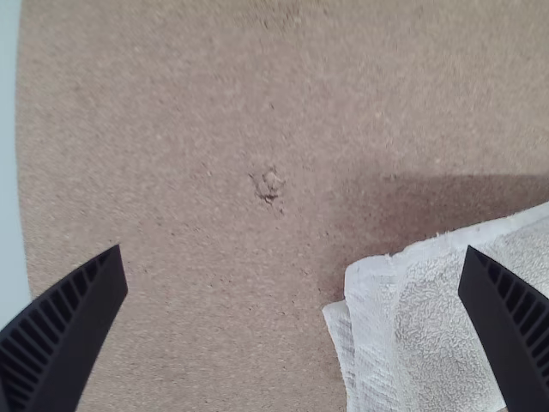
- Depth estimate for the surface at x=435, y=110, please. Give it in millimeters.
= 199
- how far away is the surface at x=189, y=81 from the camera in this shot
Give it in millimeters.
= 187
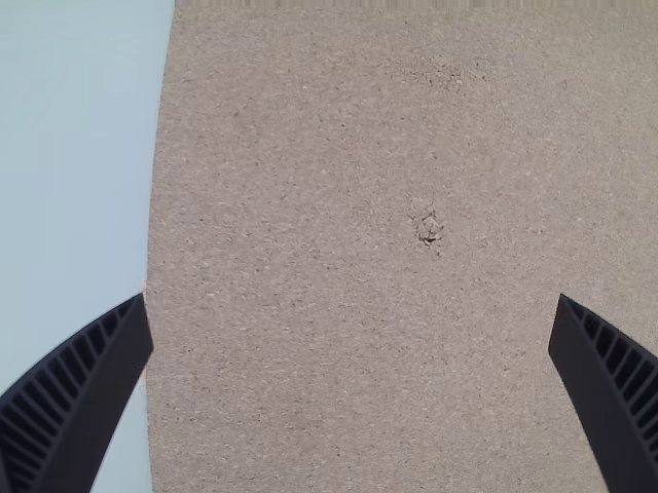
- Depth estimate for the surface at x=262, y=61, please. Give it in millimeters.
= 239
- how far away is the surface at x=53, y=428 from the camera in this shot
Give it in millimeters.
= 80
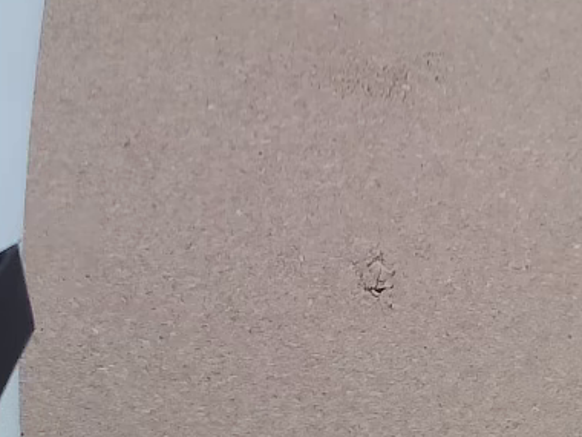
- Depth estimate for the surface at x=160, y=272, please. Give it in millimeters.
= 278
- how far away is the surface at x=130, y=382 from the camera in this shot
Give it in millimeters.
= 268
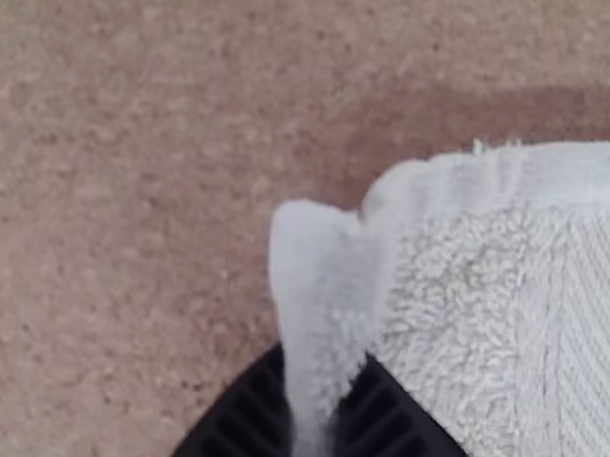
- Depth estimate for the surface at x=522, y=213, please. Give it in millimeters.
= 123
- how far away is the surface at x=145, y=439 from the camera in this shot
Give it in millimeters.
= 123
